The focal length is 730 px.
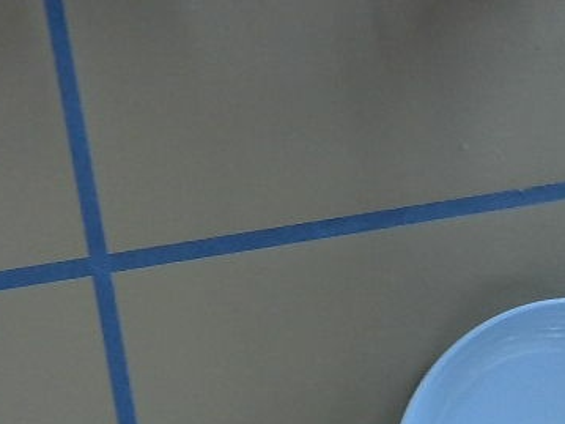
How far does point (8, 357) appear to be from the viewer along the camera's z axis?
0.367m

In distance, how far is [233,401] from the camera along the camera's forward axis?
380 millimetres

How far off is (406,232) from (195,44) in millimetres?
152

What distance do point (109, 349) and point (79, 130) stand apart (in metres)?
0.116

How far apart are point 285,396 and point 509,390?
0.402 ft

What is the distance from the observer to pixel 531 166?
0.418 m

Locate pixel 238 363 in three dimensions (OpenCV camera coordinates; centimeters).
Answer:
(-2.3, 8.0, 38.3)

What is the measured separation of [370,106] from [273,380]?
0.519 ft

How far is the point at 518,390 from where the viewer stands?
399 millimetres

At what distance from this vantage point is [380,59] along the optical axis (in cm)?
41.2

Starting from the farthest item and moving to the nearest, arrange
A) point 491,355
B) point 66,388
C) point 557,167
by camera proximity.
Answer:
point 557,167
point 491,355
point 66,388

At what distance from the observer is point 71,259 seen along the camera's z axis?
0.377 m

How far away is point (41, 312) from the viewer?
0.372 m

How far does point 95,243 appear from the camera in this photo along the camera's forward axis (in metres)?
0.380

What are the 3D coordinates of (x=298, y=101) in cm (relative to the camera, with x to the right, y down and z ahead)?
(0.8, -5.9, 40.3)

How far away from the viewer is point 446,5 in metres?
0.421

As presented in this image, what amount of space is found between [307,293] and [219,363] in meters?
0.060

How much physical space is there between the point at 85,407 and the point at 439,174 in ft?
0.747

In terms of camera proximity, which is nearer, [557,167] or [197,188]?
[197,188]

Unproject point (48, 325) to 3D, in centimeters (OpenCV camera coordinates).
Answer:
(-12.1, 5.9, 37.2)

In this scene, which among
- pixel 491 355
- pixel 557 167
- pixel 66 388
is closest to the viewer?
pixel 66 388

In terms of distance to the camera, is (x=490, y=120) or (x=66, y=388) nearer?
(x=66, y=388)
